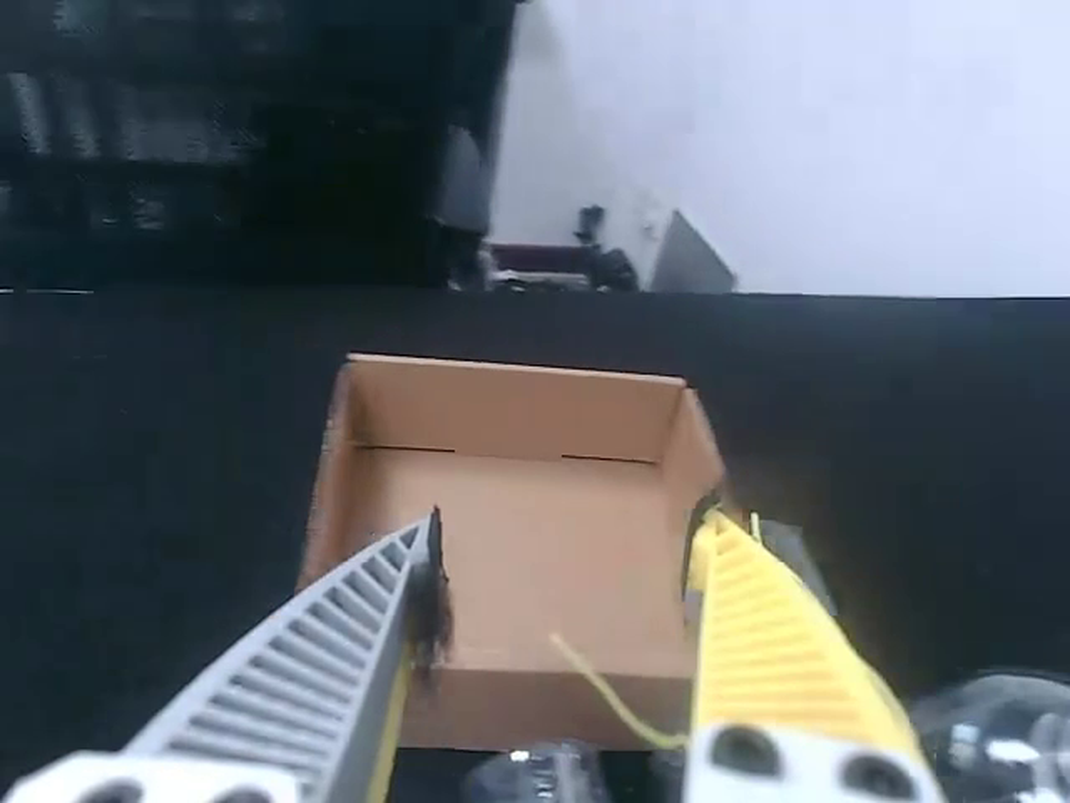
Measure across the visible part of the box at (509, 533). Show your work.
Real size ≈ 15.9 cm
Opposite edges: (493, 748), (522, 367)
Apparent size = √((522 − 493)² + (748 − 367)²) = 382 px
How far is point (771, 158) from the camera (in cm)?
123.9
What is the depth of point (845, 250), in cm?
109.2
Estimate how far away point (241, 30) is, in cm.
52.4
